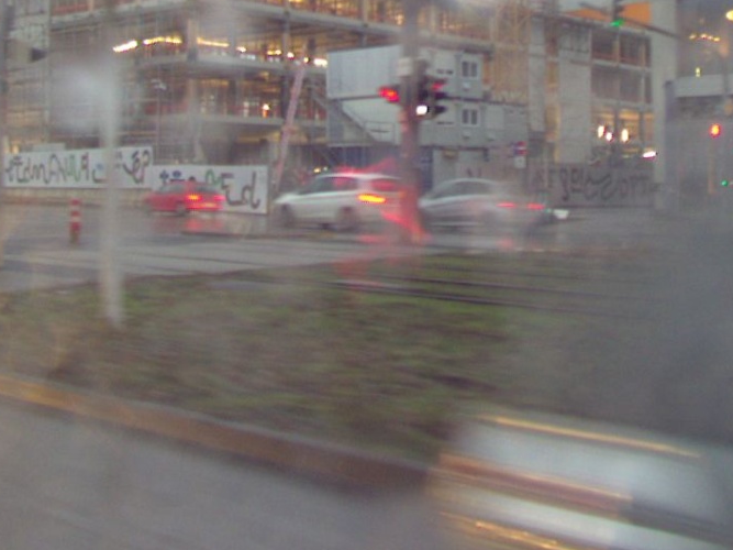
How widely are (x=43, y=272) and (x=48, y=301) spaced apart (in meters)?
2.96

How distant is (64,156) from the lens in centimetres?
7140

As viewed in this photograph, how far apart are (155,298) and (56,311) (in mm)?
1187

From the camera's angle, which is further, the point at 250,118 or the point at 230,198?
the point at 250,118

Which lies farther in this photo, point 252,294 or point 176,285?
point 176,285

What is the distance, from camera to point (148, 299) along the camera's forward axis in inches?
478

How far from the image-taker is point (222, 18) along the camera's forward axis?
6994 centimetres

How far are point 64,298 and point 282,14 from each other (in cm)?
6373

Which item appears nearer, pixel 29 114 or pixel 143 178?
pixel 143 178

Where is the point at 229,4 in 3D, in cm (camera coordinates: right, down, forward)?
(-898, -1701, 6973)

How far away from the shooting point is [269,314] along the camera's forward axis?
1094 cm

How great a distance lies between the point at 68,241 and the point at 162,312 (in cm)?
1019

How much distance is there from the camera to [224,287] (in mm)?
12866

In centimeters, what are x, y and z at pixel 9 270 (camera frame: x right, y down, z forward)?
(-485, -8, 1489)

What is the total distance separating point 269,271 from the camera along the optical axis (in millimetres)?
15014

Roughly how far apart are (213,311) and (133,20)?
64.0 meters

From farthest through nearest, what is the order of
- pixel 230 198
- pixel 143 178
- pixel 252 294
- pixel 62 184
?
pixel 62 184 → pixel 143 178 → pixel 230 198 → pixel 252 294

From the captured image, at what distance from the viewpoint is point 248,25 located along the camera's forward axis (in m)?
72.0

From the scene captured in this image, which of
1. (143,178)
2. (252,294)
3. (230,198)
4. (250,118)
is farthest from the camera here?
(250,118)

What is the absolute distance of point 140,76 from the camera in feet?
227

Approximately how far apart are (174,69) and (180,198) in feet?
89.0

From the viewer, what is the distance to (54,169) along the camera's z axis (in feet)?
201

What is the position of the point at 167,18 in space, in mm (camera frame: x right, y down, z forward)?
(-12973, -16229, 69902)
